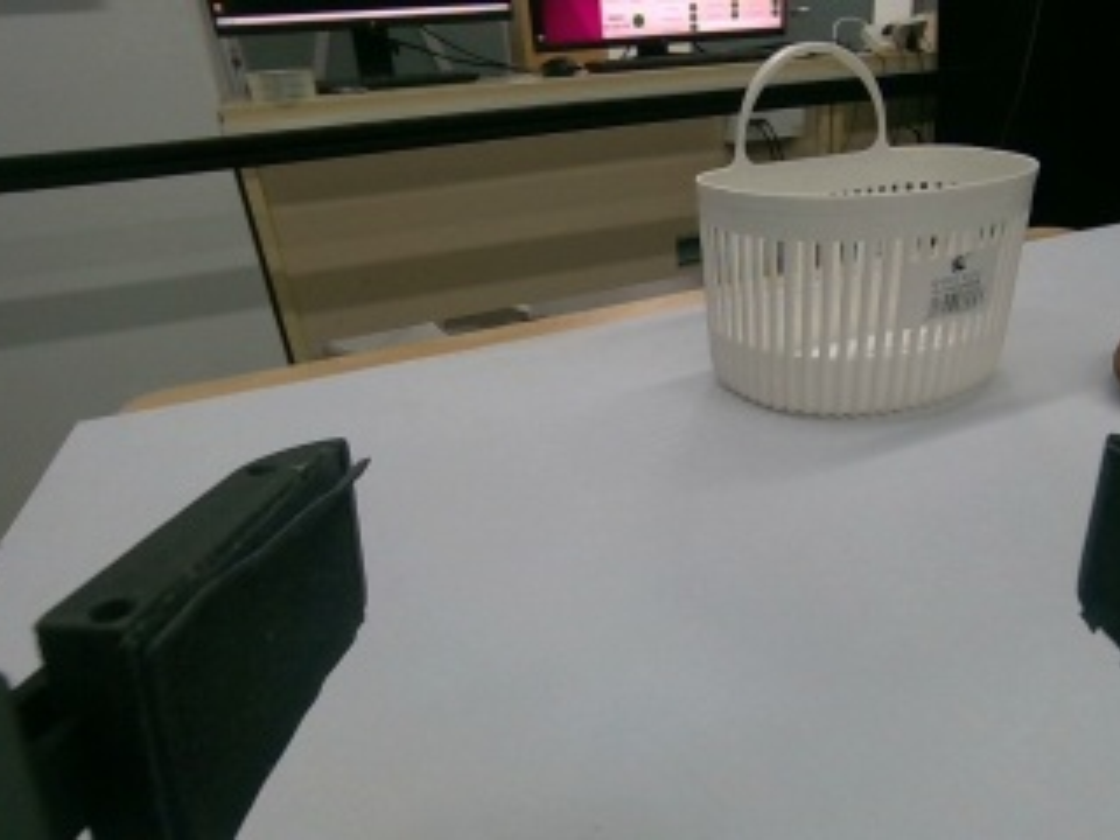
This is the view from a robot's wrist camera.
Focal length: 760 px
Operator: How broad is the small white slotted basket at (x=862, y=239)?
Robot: 14.3cm, roughly.
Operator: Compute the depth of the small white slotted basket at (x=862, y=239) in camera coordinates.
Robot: I'd say 30.4cm.
